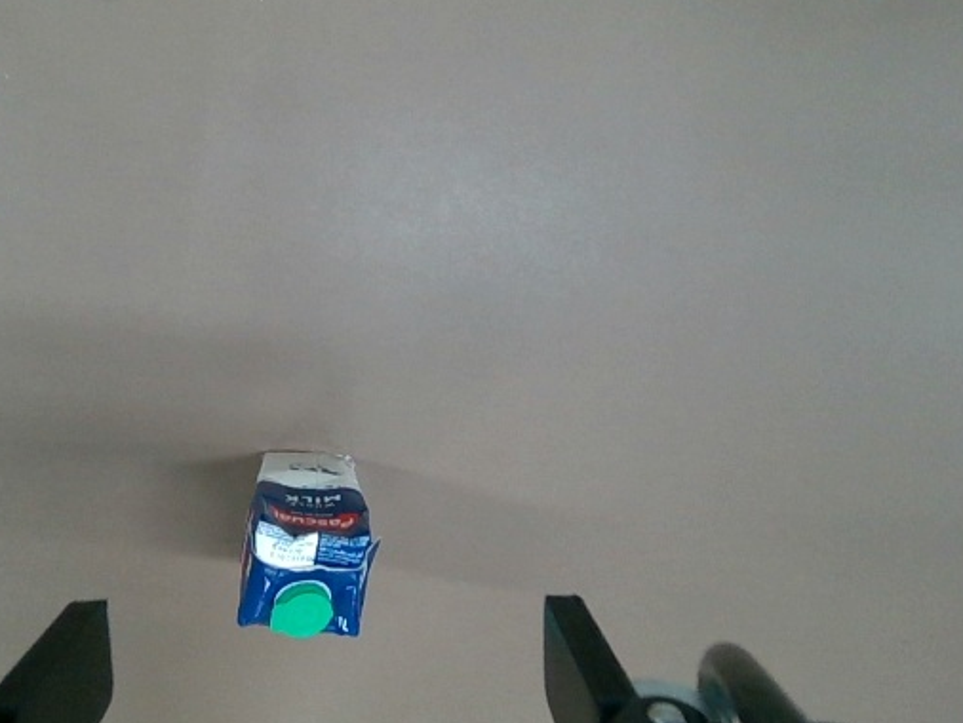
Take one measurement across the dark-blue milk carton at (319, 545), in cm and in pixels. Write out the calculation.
True span ≈ 7.2 cm
Endpoints: (247, 536), (373, 553)
Apparent span = sqrt((373 - 247)^2 + (553 - 536)^2) = 127 px
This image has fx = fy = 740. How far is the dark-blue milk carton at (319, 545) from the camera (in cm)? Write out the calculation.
Distance from the camera = focal length * true span / apparent span = 740 * 7.2 / 127 = 42.0 cm
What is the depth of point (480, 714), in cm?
64.3
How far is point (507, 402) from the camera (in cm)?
61.3
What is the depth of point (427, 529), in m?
0.621
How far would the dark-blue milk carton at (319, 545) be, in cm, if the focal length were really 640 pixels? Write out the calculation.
Distance from the camera = focal length * true span / apparent span = 640 * 7.2 / 127 = 36.3 cm
